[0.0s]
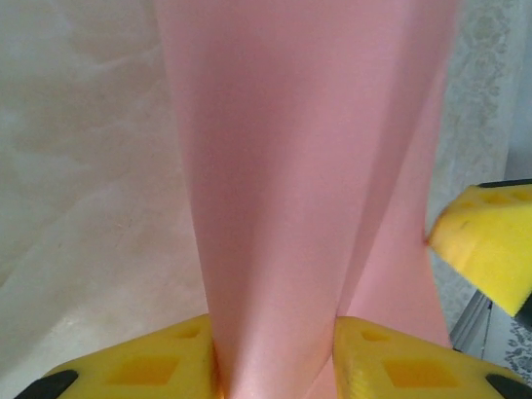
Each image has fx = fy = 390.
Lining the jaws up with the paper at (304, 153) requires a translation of 0.8 centimeters right and 2.4 centimeters up.
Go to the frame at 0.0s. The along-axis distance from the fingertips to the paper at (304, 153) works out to 6.4 centimeters.
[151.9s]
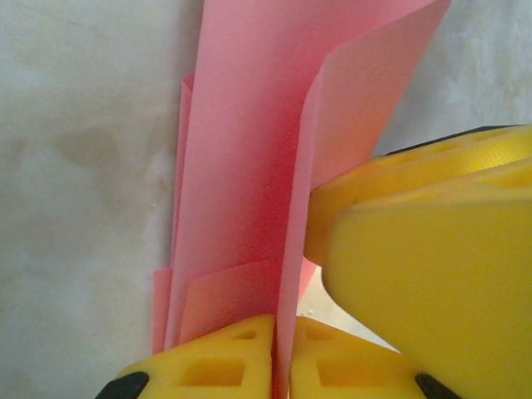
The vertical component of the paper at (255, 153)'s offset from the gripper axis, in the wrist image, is 4.2 centimeters up.
